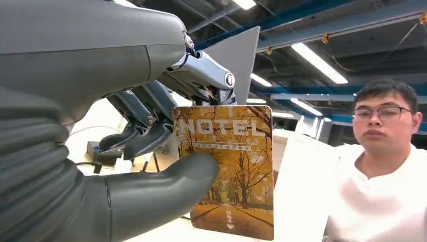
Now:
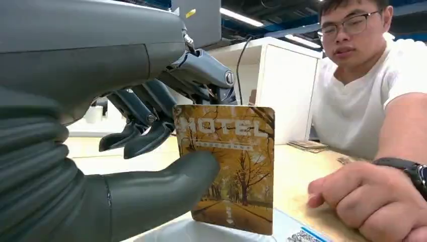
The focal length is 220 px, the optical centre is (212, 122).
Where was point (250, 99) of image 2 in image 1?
hidden
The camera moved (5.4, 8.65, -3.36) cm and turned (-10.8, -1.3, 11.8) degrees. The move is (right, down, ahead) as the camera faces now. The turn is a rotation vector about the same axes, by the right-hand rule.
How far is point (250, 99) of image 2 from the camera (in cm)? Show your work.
In image 1: hidden, so can't triangulate
Depth ~ 75.7 cm
